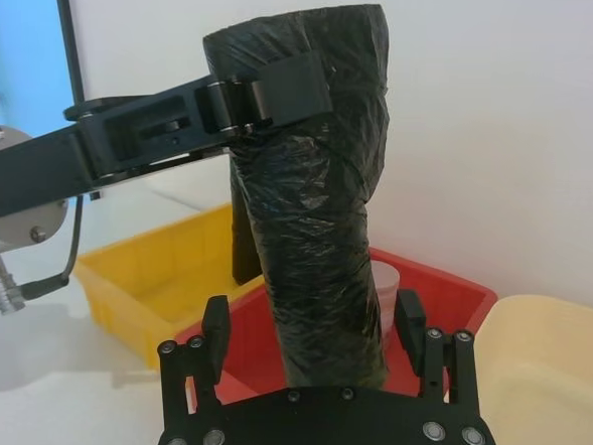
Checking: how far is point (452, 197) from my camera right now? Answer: 42.4cm
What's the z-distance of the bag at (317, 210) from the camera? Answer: 13.3cm
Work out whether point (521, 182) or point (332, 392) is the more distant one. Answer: Point (521, 182)
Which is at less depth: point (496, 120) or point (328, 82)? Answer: Point (328, 82)
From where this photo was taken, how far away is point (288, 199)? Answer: 13.2cm
